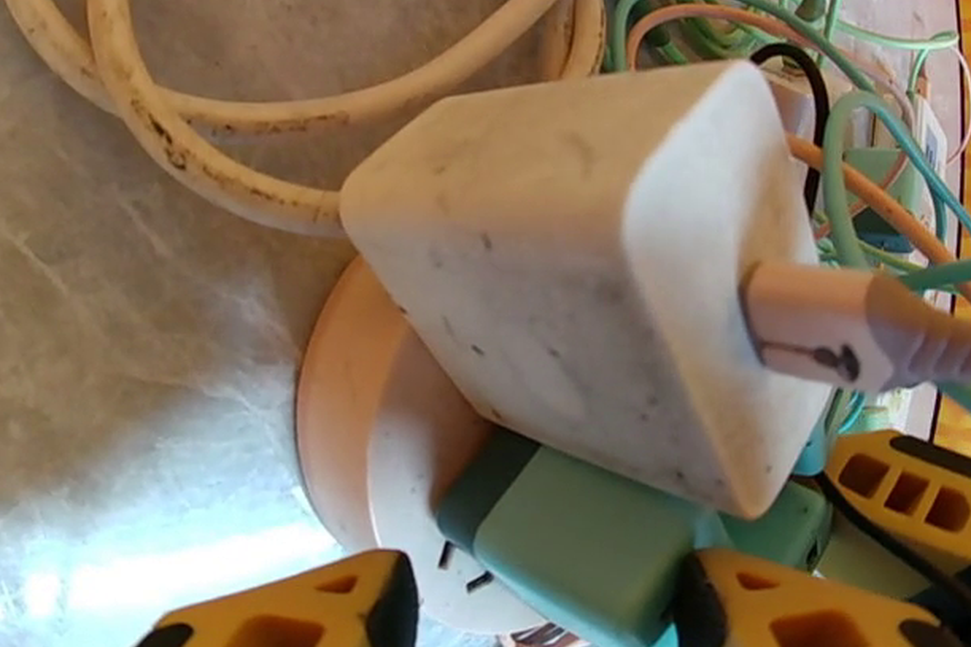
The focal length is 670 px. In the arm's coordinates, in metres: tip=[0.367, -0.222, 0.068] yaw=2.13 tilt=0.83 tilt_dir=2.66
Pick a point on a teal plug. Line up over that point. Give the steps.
Teal plug: at (591, 552)
Going straight down, the gripper lands at: (548, 562)
Offset right in the image ≈ 0.004 m
Offset up in the image ≈ 0.004 m
Image right, in the arm's axes = (cos(yaw), sin(yaw)) = (cos(2.13), sin(2.13)) = (-0.531, 0.848)
Image up, in the arm's axes = (-sin(yaw), cos(yaw)) = (-0.848, -0.531)
Move = offset right · image right + offset up · image up = 0.004 · (-0.531, 0.848) + 0.004 · (-0.848, -0.531) = (-0.006, 0.001) m
Target = tip + move = (0.367, -0.222) + (-0.006, 0.001) = (0.361, -0.221) m
Length of the move = √((-0.006)² + 0.001²) = 0.006 m
Lined up to begin with (within 0.02 m)? 0.006 < 0.02, so yes
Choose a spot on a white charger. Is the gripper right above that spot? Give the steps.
White charger: at (591, 266)
Going straight down, the gripper lands at: (548, 562)
Offset right in the image ≈ -0.017 m (as if seen from straight overhead; perspective puts the point's pixel right of the landing spot)
Offset up in the image ≈ 0.048 m
Image right, in the arm's axes = (cos(yaw), sin(yaw)) = (cos(2.13), sin(2.13)) = (-0.531, 0.848)
Image up, in the arm's axes = (-sin(yaw), cos(yaw)) = (-0.848, -0.531)
Move = offset right · image right + offset up · image up = -0.017 · (-0.531, 0.848) + 0.048 · (-0.848, -0.531) = (-0.032, -0.040) m
Target = tip + move = (0.367, -0.222) + (-0.032, -0.040) = (0.335, -0.262) m
Length of the move = √((-0.032)² + (-0.040)²) = 0.051 m
Lined up (within 0.02 m)? 0.051 ≥ 0.02, so no
